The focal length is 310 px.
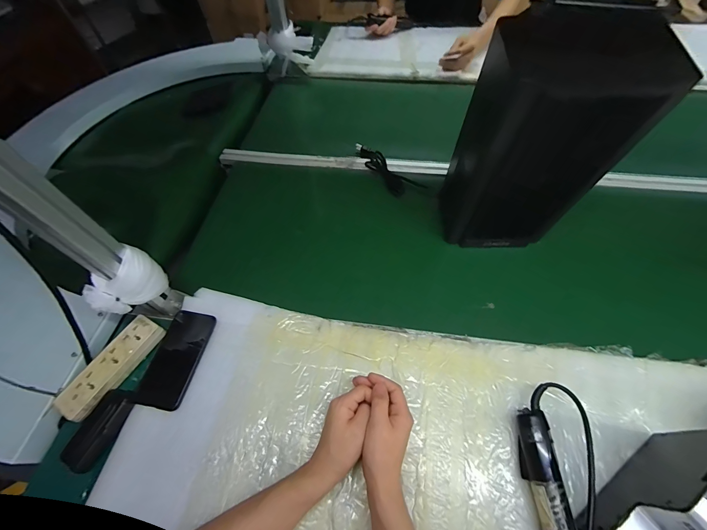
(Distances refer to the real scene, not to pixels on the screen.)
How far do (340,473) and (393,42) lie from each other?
1.34m

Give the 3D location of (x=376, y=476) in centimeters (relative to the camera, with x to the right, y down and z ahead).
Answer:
(2.7, 25.1, 36.7)

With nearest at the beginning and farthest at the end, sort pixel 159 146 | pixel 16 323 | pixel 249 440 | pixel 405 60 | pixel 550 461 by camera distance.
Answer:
pixel 550 461 → pixel 249 440 → pixel 16 323 → pixel 159 146 → pixel 405 60

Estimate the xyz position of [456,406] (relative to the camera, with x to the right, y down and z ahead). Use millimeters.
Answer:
(157, 216, 470)

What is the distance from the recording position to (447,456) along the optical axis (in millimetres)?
436

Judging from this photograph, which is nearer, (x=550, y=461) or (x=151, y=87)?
(x=550, y=461)

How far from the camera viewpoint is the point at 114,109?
39.70 inches

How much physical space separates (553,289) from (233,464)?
2.201 ft

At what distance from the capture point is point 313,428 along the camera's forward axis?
0.46m

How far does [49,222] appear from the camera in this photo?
0.39m

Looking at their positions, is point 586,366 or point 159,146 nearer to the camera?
point 586,366

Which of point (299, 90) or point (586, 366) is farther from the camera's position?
point (299, 90)

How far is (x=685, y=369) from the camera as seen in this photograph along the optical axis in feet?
1.58

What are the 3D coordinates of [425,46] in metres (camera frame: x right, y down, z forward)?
(0.257, -0.782, 1.108)

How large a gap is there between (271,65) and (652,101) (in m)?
1.08

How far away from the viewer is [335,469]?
0.38 m

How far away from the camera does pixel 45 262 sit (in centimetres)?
58.5

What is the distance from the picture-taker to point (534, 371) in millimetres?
487

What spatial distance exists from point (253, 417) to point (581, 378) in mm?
507

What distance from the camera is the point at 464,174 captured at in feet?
1.77

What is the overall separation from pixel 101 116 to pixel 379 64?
0.92 metres

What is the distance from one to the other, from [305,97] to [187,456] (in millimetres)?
1028

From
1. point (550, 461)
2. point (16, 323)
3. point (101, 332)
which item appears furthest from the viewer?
point (16, 323)
